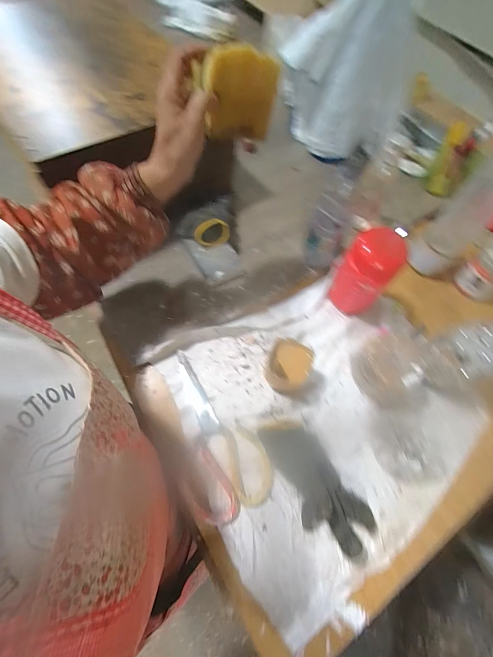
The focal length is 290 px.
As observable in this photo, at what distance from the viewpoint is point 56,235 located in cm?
32.9

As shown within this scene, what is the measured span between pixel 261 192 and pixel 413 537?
65.9 cm

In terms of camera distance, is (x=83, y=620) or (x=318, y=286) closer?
(x=83, y=620)

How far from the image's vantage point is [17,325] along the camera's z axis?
24.2 centimetres

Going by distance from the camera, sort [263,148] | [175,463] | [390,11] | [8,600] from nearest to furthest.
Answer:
[8,600], [175,463], [390,11], [263,148]

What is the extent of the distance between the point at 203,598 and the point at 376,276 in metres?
1.188

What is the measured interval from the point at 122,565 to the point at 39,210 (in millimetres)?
364

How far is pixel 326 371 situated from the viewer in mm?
460

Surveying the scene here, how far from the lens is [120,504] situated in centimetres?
21.3

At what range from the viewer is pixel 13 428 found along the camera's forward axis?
18.6 centimetres

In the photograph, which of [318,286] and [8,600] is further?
[318,286]

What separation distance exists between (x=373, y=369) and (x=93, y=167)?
1.434ft

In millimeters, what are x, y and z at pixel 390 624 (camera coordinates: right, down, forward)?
(525, 1082, 1011)

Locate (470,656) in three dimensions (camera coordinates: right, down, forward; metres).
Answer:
(0.732, 1.074, 0.898)

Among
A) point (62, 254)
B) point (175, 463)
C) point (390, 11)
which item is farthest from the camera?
point (390, 11)

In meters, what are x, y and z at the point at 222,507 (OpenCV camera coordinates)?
(-0.031, 0.231, 0.364)

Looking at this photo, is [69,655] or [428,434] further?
[428,434]

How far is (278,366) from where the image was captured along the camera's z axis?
1.309 feet

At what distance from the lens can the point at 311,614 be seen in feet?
1.073

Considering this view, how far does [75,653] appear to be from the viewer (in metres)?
0.157

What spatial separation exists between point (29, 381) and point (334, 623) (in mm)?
417

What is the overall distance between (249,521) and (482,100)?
1447 mm

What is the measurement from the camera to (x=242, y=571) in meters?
0.345
